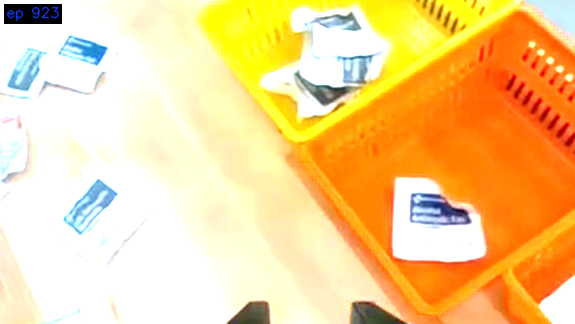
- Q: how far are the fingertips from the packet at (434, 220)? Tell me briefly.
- The distance separating the packet at (434, 220) from the fingertips is 8.8 inches.
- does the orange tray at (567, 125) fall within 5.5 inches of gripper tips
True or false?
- False
